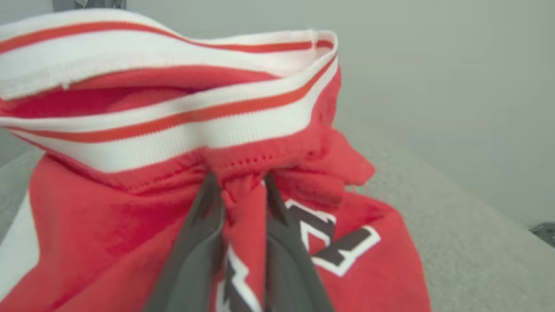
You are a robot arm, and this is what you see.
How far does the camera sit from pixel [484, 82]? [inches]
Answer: 19.7 inches
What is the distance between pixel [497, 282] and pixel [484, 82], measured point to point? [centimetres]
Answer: 36.9 centimetres
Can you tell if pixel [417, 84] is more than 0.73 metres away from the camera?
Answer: no
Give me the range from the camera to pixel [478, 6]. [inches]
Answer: 17.6 inches
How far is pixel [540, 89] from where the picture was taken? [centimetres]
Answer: 47.1 centimetres
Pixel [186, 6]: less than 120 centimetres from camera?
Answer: yes
